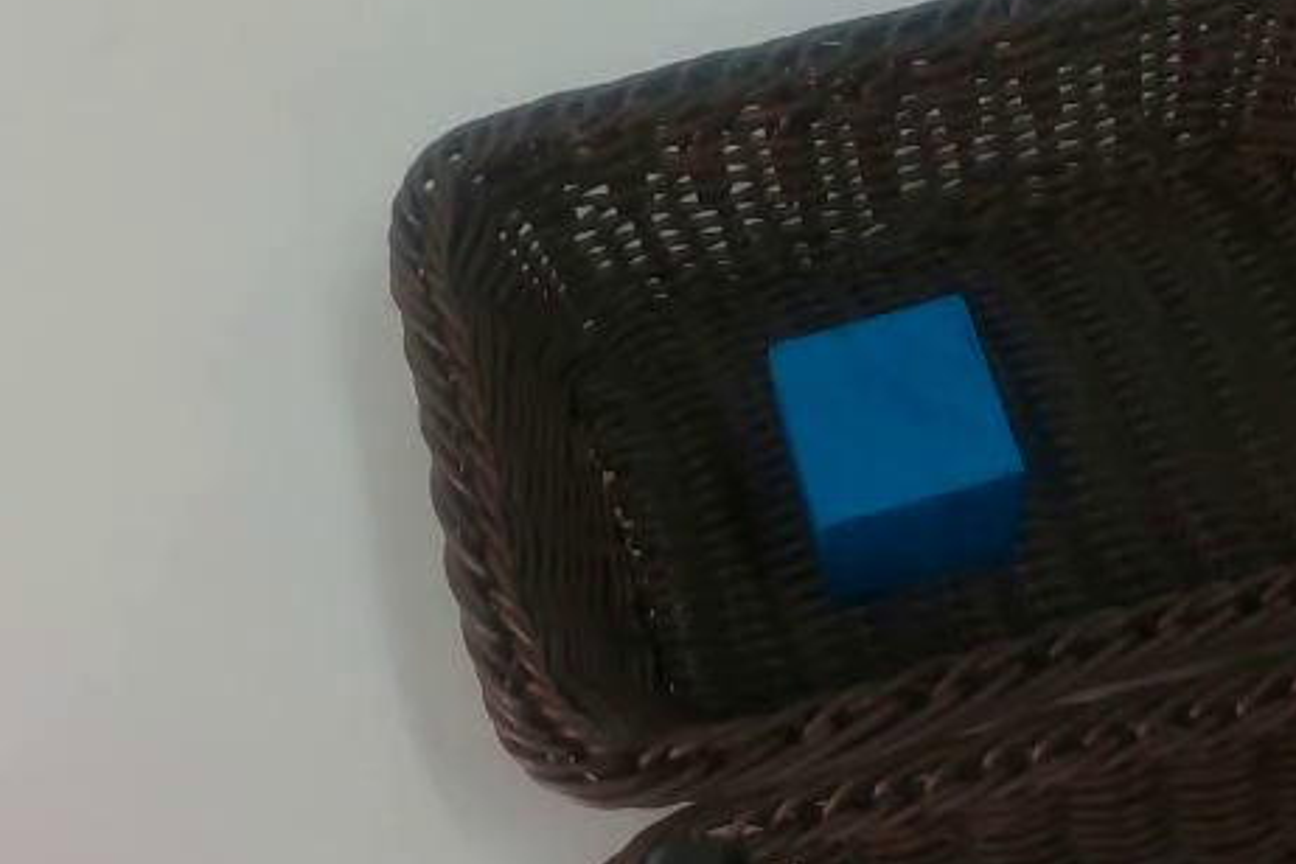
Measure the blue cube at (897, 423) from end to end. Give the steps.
Real size ≈ 6.7 cm
Edges: (870, 319), (938, 577)
Size in the image = sqrt((938 - 870)^2 + (577 - 319)^2) = 267 px
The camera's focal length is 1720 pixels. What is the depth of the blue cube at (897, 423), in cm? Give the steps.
Distance = focal length * real size / size in the image = 1720 * 6.7 / 267 = 43.2 cm
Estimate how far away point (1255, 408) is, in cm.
45.8
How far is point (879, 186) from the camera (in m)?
0.475
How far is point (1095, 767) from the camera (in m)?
0.367
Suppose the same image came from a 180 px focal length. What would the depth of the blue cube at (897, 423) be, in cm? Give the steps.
Distance = focal length * real size / size in the image = 180 * 6.7 / 267 = 4.5 cm
